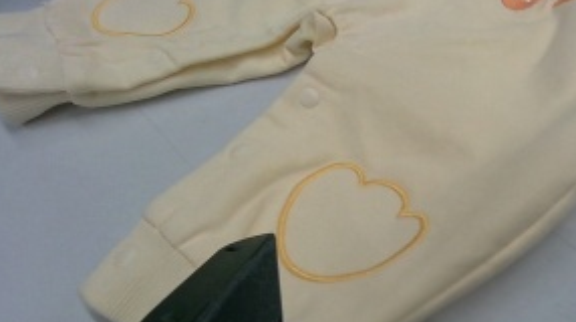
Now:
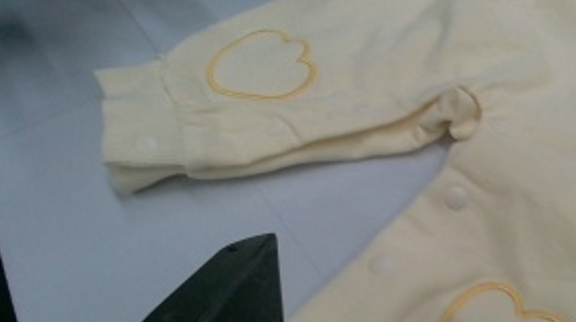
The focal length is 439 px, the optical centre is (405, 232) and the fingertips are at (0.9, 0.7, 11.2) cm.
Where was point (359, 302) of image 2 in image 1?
[219, 181]
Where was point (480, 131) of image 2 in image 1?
[334, 45]
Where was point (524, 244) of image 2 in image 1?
[368, 130]
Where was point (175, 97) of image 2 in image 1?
[57, 35]
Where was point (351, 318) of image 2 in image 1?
[211, 192]
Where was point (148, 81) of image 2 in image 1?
[31, 23]
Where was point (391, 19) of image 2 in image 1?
out of view
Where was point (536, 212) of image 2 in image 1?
[379, 104]
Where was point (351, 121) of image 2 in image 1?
[224, 47]
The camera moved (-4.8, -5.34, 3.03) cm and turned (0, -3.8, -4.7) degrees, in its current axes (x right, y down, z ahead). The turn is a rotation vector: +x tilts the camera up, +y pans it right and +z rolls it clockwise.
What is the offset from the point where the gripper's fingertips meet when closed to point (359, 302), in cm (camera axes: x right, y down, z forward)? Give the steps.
Match in image 1: (219, 181)
Lens distortion: small
Without the rotation = (219, 181) rotated by (0, 3.8, 4.7) degrees = (257, 169)
Shift in y = 169 - 302 = -133 px
Pixels from centre = 169 - 232 = -63 px
Depth = (focal length · move down - pixels from centre · move ahead) / shift = (439 · (-5.34) - (-63) · 3.03) / (-133) = (-2344.26 - (-190.89)) / (-133) = -2153.37 / (-133) = 16.2 cm
Right of the camera = (x - centre x) · depth / focal length = (359 - 405) · 16.2 / 439 = -1.7 cm
Down from the camera = (y - centre y) · depth / focal length = (302 - 232) · 16.2 / 439 = 2.6 cm
Offset = (right, down, depth) - fingertips = (-1.7, 2.6, 16.2) - (0.9, 0.7, 11.2) = (-2.6, 1.9, 5.0) cm
Between the fingers? no
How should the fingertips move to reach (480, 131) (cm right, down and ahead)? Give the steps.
Match in image 1: (334, 45)
Lens distortion: small
Without the rotation = (334, 45) rotated by (0, 3.8, 4.7) degrees = (379, 42)
Shift in x = 379 - 480 = -101 px
Pixels from centre = 379 - 405 = -26 px
Depth = (focal length · move right - pixels from centre · move ahead) / shift = (439 · (-4.8) - (-26) · 3.03) / (-101) = (-2107.2 - (-78.78)) / (-101) = -2028.42 / (-101) = 20.1 cm
Right of the camera = (x - centre x) · depth / focal length = (480 - 405) · 20.1 / 439 = 3.4 cm
Down from the camera = (y - centre y) · depth / focal length = (131 - 232) · 20.1 / 439 = -4.6 cm
Offset = (right, down, depth) - fingertips = (3.4, -4.6, 20.1) - (0.9, 0.7, 11.2) = (2.5, -5.3, 8.9) cm
Between the fingers? no
